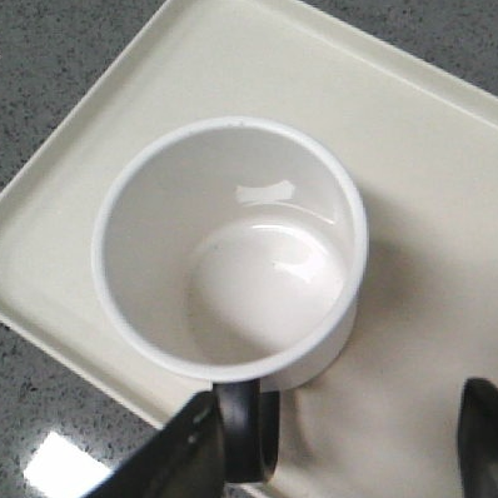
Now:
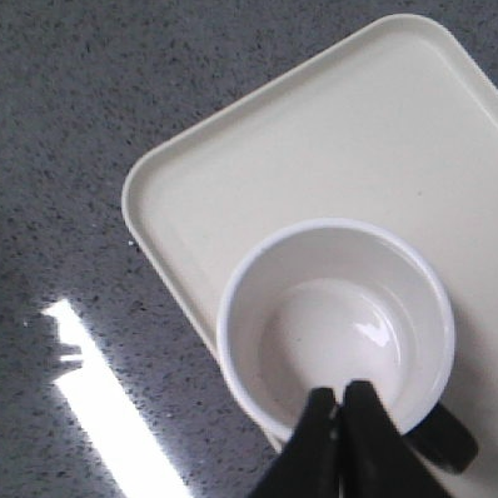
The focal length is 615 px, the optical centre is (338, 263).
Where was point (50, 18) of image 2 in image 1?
out of view
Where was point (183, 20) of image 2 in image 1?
out of view
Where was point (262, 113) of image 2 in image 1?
[89, 134]
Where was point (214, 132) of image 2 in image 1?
[43, 172]
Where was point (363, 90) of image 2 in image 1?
[188, 70]
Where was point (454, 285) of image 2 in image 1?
hidden
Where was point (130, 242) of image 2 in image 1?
out of view
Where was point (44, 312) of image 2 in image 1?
out of view
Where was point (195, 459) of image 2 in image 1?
out of view
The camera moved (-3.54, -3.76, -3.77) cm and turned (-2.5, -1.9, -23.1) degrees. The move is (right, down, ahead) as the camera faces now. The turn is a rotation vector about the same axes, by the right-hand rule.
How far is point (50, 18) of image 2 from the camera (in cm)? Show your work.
In image 1: out of view, so can't triangulate
Depth by eye ≈ 37.6 cm
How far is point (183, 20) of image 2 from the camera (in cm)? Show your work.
In image 1: out of view, so can't triangulate
Depth by eye ≈ 38.1 cm
